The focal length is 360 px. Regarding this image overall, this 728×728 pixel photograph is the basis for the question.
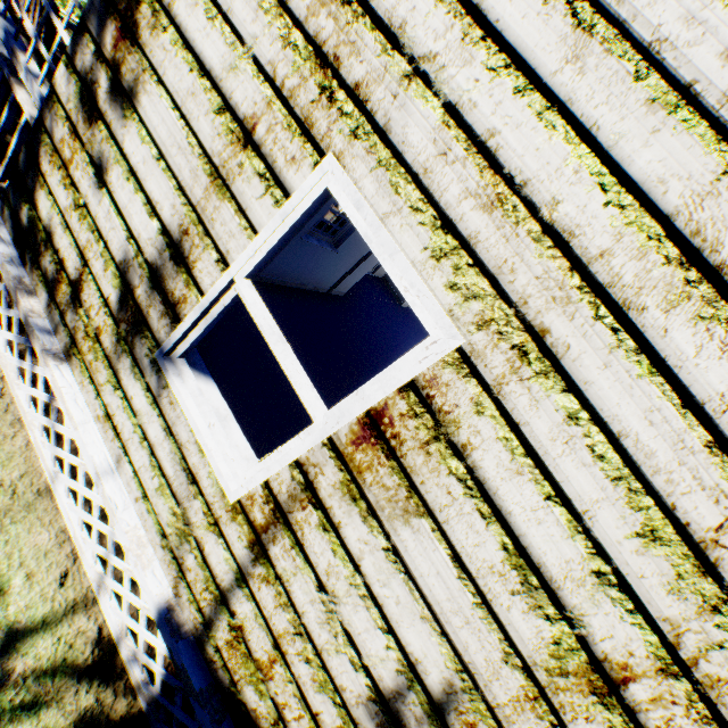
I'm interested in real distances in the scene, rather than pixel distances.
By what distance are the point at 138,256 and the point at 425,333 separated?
10.2 meters

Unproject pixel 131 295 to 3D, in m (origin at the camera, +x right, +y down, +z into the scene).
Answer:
(-1.50, -0.44, 2.35)

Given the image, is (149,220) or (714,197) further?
(149,220)

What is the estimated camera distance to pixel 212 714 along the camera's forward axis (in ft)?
7.19

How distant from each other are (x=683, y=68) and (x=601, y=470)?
50.5 inches

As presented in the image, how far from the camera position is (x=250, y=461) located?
7.58 feet

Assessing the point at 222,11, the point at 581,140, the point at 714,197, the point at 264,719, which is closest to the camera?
the point at 714,197

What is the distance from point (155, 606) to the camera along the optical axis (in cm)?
232

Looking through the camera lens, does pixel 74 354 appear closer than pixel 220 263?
No

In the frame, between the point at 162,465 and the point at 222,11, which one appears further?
the point at 162,465

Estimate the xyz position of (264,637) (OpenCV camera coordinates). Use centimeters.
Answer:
(-56, 155, 206)

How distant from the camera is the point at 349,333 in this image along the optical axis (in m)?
7.25

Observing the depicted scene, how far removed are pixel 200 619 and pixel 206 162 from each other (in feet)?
8.96

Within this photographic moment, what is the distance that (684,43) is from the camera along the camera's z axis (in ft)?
3.59

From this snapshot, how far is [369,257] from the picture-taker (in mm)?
7250

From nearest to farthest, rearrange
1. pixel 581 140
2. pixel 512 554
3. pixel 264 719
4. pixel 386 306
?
pixel 581 140 → pixel 512 554 → pixel 264 719 → pixel 386 306

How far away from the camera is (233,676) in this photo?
7.23 feet

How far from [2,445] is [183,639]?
230cm

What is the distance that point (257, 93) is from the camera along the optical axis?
70.4 inches

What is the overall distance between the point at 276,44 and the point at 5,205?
282cm

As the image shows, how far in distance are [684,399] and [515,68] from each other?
127cm

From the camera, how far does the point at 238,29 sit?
5.93 ft

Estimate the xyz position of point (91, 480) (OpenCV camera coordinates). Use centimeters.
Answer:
(-254, 109, 339)
